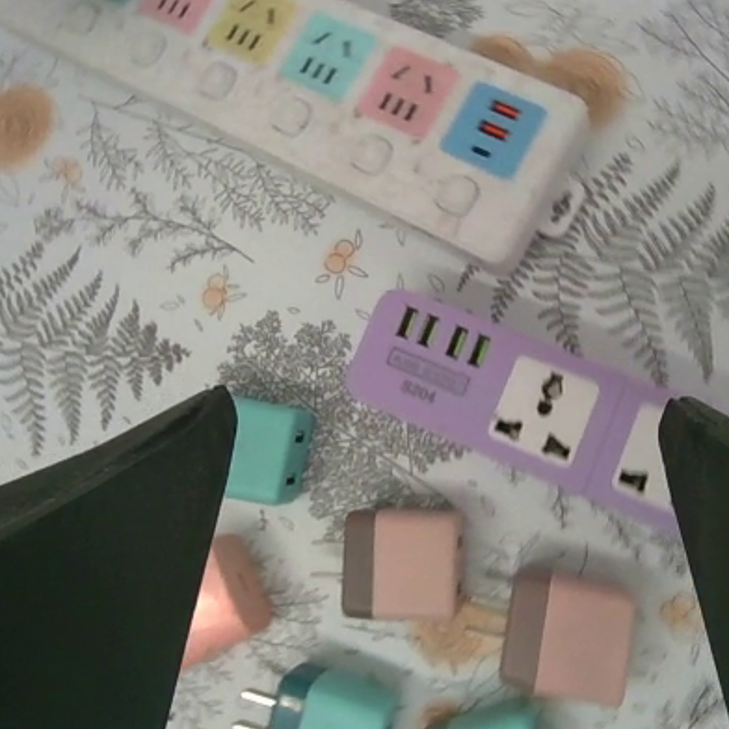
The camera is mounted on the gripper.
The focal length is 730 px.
[request] Suppose someone rolled the teal plug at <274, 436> directly at the purple socket block at <501, 393>. Would it head toward the left or right of the photo?
[reply] right
[request] If a pointer landed on the teal plug when it was meant for the white power strip, which direction would correct it, left or right?
[reply] right
[request] If y coordinates were measured upward from the bottom edge of the photo, which of the white power strip or the purple socket block at <501, 393> would have the smaller y?
[reply] the purple socket block
[request] In OpenGL-style texture coordinates with v = 0 at the bottom of the image, which has the smaller v, the white power strip or the purple socket block at <501, 393>?
[reply] the purple socket block
